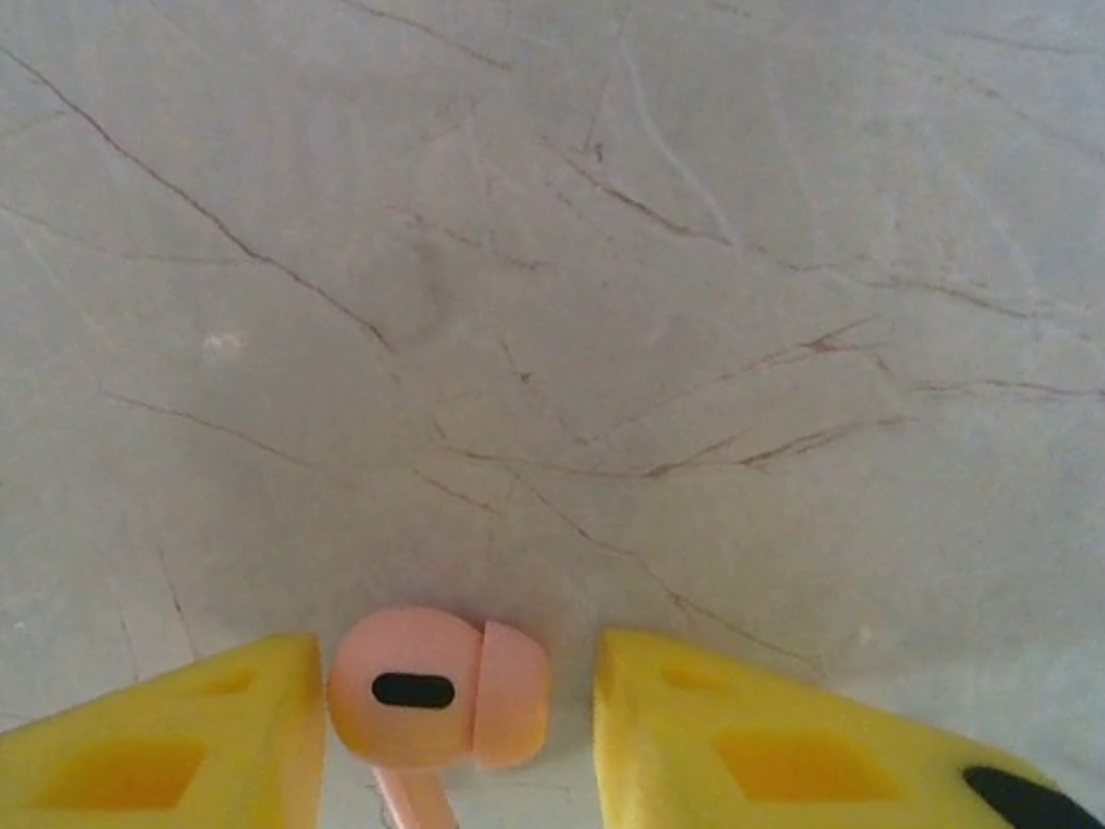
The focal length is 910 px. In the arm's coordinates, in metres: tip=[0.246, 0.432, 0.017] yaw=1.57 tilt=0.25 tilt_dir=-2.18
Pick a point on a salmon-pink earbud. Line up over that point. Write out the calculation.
Salmon-pink earbud: pixel (433, 692)
Spot straight below the gripper: (454, 678)
Offset right in the picture ≈ 0.000 m
Offset up in the picture ≈ 0.005 m
Picture right, in the arm's axes = (cos(yaw), sin(yaw)) = (cos(1.57), sin(1.57)) = (0.001, 1.000)
Picture up, in the arm's axes = (-sin(yaw), cos(yaw)) = (-1.000, 0.001)
Move = offset right × picture right + offset up × picture up = 0.000 × (0.001, 1.000) + 0.005 × (-1.000, 0.001) = (-0.005, 0.000) m
Goal = tip + move = (0.246, 0.432) + (-0.005, 0.000) = (0.241, 0.432) m
Distance to move = √((-0.005)² + 0.000²) = 0.005 m
Lined up before the move (within 0.02 m)? 0.005 < 0.02, so yes
